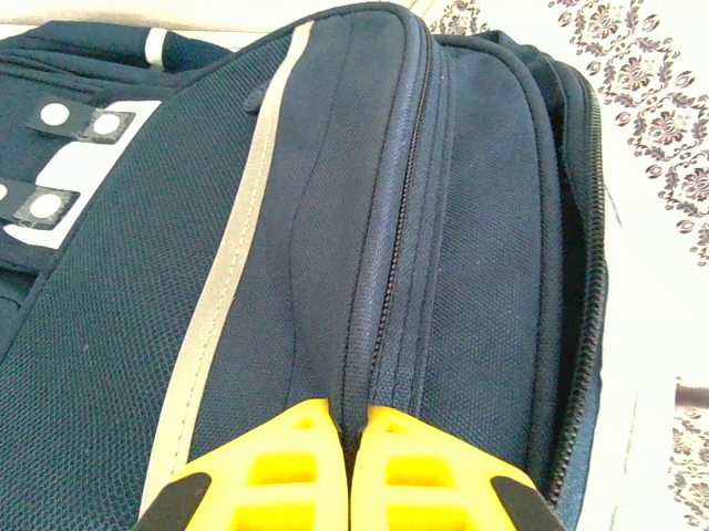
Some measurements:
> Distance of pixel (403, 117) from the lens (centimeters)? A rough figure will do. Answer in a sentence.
The picture puts pixel (403, 117) at a depth of 11 cm.
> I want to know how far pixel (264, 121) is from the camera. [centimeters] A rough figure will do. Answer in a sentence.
The range from the camera to pixel (264, 121) is 15 cm.
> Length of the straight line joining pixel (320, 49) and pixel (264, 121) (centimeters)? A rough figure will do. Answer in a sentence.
The distance from pixel (320, 49) to pixel (264, 121) is 3 cm.
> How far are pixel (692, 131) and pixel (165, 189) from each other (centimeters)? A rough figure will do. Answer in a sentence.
A straight line from pixel (692, 131) to pixel (165, 189) would be 43 cm long.
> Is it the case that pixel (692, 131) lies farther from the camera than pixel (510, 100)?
yes
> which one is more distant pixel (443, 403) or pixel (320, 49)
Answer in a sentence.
Looking at pixel (443, 403) and pixel (320, 49), the one further back is pixel (320, 49).
